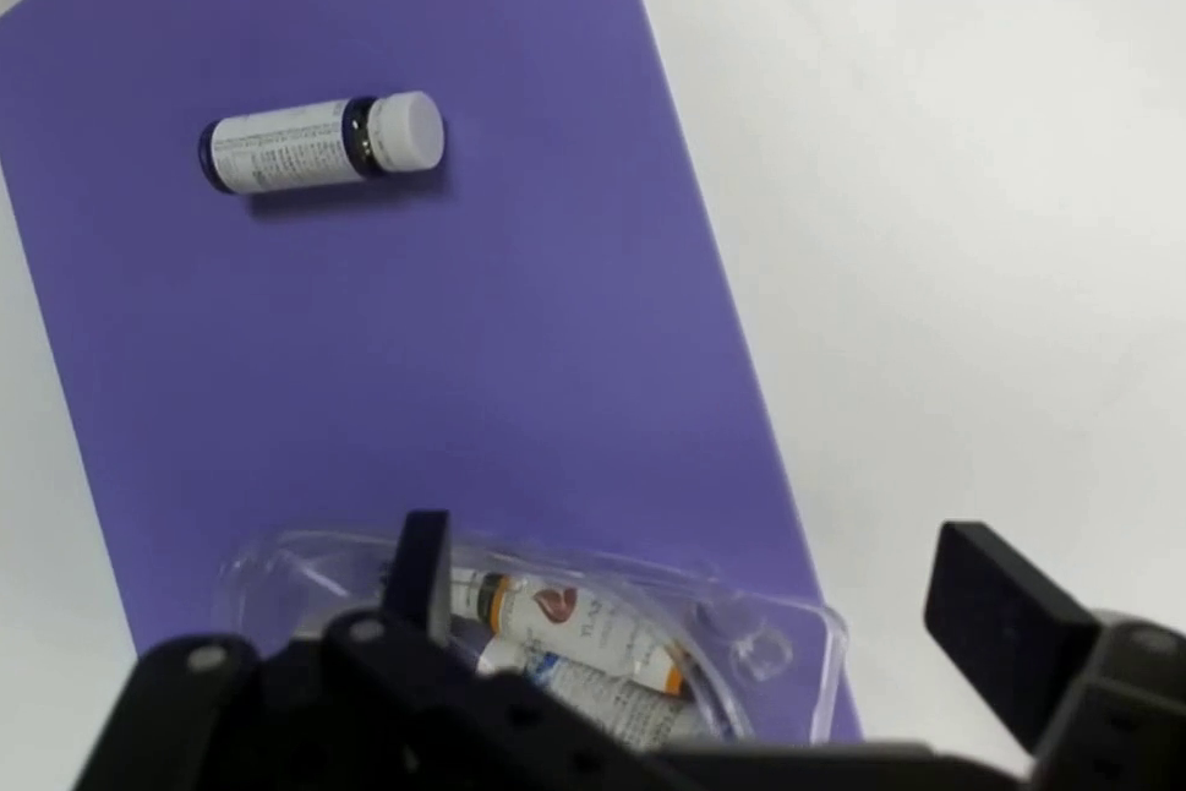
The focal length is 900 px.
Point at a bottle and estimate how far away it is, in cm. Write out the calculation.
Location: (335, 142)
Endpoints: (315, 104), (327, 183)
Apparent span = √((327 - 315)² + (183 - 104)²) = 80 px
Physical span ≈ 2.3 cm
Distance = focal length × physical span / apparent span = 900 × 2.3 / 80 = 25.9 cm
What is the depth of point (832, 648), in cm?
23.6
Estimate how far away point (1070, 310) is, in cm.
21.7
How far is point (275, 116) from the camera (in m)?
0.28
